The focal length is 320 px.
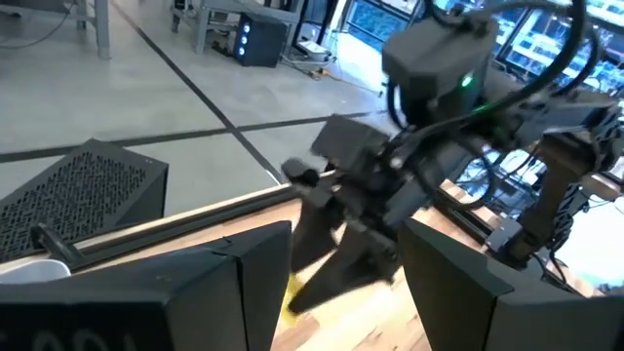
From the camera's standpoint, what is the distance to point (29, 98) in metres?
1.892

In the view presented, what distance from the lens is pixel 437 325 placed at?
0.080m

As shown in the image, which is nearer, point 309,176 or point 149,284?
point 149,284

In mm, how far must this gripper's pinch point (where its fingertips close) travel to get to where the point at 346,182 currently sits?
152

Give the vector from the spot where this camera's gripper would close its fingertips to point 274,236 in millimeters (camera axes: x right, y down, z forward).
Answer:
(-21, -3, -21)

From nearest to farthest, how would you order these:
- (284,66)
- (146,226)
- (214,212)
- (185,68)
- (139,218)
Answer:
(146,226), (214,212), (139,218), (185,68), (284,66)

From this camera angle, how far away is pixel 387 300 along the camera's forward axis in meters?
0.518

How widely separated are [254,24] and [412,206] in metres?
3.504

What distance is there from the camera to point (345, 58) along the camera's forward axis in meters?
5.169

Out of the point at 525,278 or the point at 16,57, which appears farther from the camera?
the point at 16,57

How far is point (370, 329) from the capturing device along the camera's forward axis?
46.6 cm

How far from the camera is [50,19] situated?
277.7 centimetres

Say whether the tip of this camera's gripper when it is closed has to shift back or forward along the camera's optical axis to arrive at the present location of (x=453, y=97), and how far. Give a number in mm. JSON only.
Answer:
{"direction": "forward", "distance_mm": 108}

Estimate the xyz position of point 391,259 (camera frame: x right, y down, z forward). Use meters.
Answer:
(0.055, 0.059, 0.228)

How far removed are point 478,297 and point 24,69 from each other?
2939mm

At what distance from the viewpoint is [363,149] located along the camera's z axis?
21.4 centimetres

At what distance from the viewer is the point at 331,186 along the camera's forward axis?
274mm

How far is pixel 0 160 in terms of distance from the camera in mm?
1492

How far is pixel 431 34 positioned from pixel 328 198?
0.476 feet

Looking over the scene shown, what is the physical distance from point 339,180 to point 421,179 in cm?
6.6

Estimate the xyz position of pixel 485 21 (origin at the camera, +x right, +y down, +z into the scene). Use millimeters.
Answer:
(114, -105, 210)

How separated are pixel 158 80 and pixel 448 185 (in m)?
2.543

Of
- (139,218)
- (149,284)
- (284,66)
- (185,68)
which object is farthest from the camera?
(284,66)

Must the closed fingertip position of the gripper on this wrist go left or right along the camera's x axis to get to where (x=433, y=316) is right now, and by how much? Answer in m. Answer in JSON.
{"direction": "right", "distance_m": 0.021}

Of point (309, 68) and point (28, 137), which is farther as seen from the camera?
point (309, 68)

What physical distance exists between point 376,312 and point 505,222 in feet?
1.687

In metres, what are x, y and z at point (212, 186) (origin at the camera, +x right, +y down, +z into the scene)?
(-0.602, 0.048, 1.844)
